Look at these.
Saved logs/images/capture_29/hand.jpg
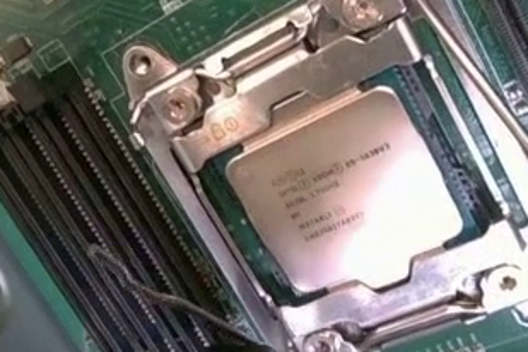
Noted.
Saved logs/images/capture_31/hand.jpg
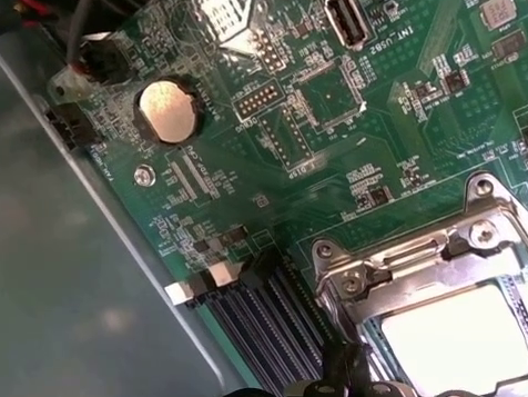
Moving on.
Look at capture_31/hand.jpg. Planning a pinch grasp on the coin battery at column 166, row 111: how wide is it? Probably around 2cm.
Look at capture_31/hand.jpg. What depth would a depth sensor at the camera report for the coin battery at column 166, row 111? That's 14cm.
